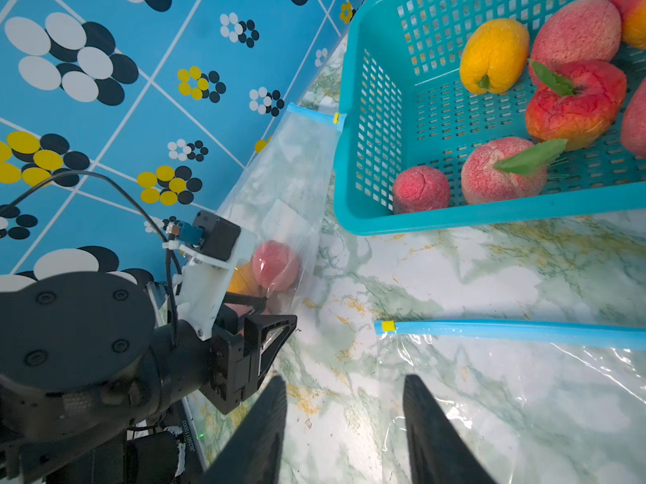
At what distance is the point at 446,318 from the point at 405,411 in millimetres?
191

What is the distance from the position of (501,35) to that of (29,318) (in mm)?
396

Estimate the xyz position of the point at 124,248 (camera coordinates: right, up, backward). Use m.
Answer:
(-0.356, -0.010, -0.506)

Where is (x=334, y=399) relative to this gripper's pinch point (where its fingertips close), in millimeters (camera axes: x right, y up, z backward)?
(8, -112, -203)

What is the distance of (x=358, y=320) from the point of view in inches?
12.19

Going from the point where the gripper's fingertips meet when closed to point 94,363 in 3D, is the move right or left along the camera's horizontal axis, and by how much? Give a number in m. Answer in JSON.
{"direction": "left", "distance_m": 0.114}

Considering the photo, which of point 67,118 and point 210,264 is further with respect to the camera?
point 67,118

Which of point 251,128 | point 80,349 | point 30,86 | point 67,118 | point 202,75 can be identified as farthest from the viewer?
point 251,128

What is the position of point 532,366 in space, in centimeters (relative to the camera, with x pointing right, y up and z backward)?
(17.3, -9.6, -21.7)

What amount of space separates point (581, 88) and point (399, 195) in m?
0.162

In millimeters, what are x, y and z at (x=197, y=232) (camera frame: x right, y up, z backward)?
(-103, 8, -230)

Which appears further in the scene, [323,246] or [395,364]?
[323,246]

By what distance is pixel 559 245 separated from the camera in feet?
0.751

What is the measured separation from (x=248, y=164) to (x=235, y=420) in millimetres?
417

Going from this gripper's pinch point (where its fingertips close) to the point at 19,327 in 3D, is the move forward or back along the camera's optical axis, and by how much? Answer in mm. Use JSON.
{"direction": "forward", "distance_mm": 31}

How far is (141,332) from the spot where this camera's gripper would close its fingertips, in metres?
0.119

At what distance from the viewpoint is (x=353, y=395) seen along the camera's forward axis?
28.9 centimetres

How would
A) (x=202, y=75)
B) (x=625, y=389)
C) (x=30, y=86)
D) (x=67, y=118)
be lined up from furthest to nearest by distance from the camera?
(x=202, y=75) → (x=67, y=118) → (x=30, y=86) → (x=625, y=389)

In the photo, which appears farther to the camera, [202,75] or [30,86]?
[202,75]

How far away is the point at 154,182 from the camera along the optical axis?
480 mm

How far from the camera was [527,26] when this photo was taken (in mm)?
276

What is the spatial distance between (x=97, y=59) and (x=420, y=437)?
20.35 inches

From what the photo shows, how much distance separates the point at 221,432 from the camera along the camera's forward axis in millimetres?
367

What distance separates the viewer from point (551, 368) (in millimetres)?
210

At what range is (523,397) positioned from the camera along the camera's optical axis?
0.215m

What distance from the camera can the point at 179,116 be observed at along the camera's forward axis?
452 mm

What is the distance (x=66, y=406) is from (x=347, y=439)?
238 mm
